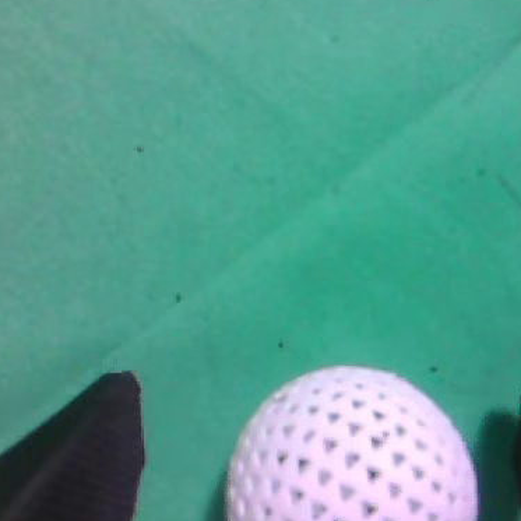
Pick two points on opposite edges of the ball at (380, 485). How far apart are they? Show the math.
Real span ≈ 3.8 cm
Edge pixels: (226, 485), (477, 485)
Apparent span = 477 - 226 = 251 px
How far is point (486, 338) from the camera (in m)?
0.136
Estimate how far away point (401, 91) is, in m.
0.131
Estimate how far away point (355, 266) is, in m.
0.132
